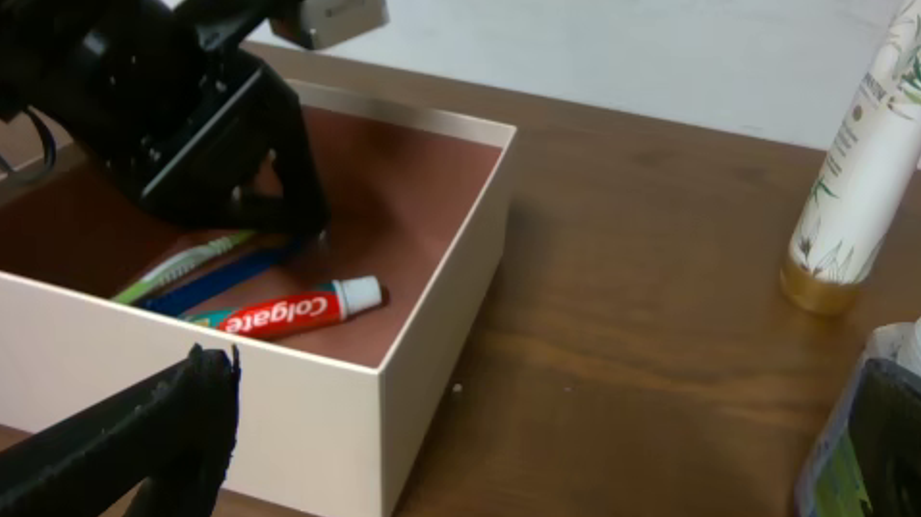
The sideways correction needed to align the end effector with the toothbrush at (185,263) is 19.6 centimeters to the left.
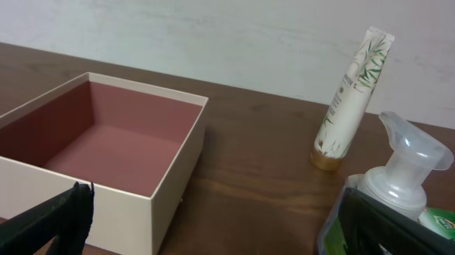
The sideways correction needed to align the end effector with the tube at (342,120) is 16.9 centimeters to the right.
